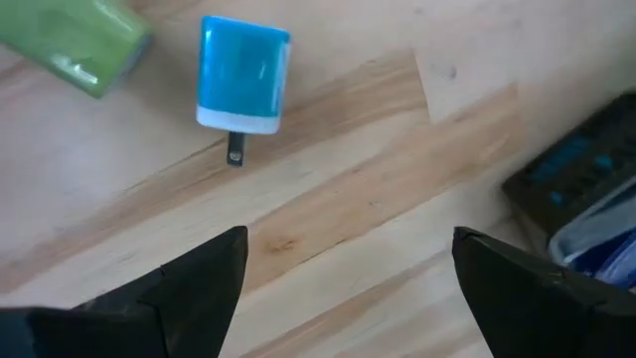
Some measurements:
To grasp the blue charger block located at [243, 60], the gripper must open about 3 cm.
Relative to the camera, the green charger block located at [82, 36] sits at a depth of 9 cm.
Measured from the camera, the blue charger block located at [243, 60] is 10 cm away.
